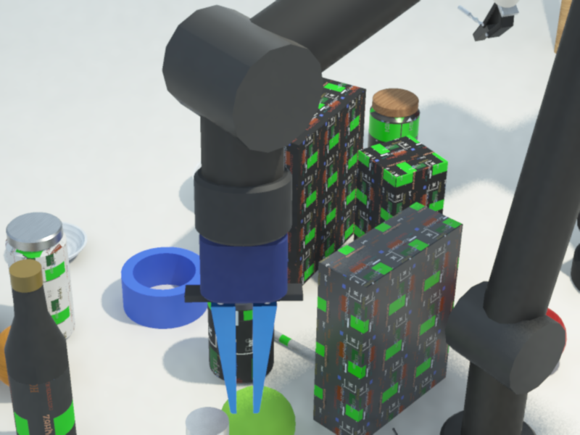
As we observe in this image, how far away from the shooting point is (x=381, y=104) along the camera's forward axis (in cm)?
157.5

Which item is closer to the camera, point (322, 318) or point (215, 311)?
point (215, 311)

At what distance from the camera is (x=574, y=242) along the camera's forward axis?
1.56m

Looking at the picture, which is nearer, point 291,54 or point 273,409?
point 291,54

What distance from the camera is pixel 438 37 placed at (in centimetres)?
212.0

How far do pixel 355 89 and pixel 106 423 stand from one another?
1.694ft

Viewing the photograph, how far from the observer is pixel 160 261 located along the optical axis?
1444mm

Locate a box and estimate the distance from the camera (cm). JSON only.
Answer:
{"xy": [384, 320], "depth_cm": 116.4}

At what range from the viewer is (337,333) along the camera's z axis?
1.17 metres

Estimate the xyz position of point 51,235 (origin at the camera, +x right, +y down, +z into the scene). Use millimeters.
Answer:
(-262, 20, 1286)

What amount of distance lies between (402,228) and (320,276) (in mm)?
108

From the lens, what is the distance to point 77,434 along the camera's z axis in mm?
1235

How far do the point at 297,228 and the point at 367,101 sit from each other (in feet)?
1.81

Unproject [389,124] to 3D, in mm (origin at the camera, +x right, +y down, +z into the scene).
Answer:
(135, -126, 1578)

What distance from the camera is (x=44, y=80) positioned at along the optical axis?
1.95 meters

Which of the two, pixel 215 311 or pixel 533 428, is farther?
pixel 533 428

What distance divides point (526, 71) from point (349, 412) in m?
0.98

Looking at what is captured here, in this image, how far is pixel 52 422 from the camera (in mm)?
1158
